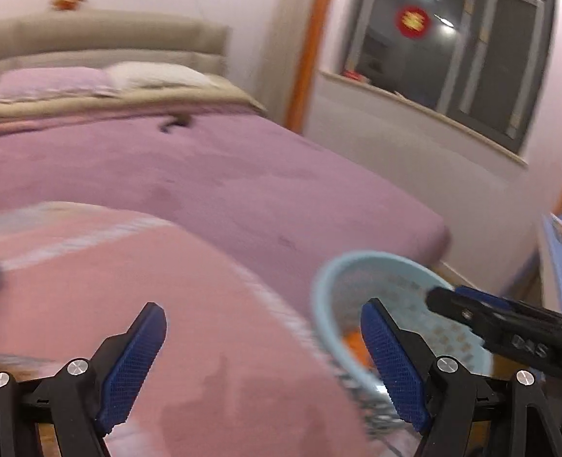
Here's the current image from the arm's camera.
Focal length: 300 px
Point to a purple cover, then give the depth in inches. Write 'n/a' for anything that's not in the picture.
(x=191, y=178), 34 in
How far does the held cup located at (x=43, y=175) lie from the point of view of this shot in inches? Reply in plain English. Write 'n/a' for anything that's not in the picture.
n/a
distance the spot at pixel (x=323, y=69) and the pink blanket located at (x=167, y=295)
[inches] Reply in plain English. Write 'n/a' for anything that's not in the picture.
91 in or so.
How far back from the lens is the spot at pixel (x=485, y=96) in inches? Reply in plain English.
I'd estimate 55 in.
